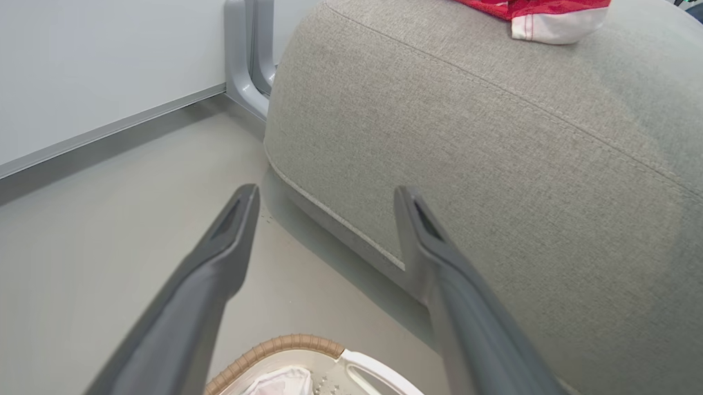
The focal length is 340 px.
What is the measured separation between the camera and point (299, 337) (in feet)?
0.938

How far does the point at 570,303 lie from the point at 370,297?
0.860 ft

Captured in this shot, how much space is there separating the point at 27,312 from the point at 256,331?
282 millimetres

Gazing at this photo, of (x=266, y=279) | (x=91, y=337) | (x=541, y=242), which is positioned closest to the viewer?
(x=541, y=242)

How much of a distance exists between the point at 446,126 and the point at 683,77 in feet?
0.762

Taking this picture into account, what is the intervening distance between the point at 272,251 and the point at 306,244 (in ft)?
0.185

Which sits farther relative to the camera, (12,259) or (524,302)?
(12,259)

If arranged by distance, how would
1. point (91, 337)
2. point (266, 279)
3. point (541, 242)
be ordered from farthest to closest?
1. point (266, 279)
2. point (91, 337)
3. point (541, 242)

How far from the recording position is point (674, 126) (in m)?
0.277

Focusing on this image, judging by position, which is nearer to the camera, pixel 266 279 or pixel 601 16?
pixel 601 16

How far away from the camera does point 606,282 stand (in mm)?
284

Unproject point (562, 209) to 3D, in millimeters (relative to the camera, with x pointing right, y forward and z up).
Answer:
(169, 283, -10)

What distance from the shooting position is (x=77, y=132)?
1.500 ft

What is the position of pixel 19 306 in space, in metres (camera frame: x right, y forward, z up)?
(-0.406, 0.358, -0.134)

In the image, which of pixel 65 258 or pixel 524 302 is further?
pixel 65 258

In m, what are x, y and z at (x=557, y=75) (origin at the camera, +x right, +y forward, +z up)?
(0.173, 0.297, 0.103)

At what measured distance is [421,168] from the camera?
1.076 ft

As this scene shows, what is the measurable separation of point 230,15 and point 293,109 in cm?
30.1

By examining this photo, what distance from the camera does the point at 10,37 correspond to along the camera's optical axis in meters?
0.333

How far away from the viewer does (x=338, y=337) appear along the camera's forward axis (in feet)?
1.469

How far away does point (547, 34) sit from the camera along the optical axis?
31.0 centimetres

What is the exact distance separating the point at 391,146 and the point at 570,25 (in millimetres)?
184

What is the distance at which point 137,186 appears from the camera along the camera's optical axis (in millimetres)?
523
